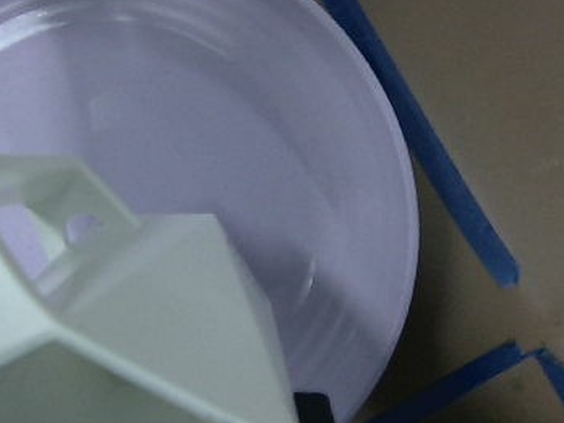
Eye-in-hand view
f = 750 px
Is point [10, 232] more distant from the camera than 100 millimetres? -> Yes
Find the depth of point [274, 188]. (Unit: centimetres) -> 25.4
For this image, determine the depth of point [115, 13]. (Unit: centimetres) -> 23.4
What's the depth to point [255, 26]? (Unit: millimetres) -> 233
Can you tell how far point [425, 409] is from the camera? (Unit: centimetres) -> 28.5
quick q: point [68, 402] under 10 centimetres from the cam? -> No
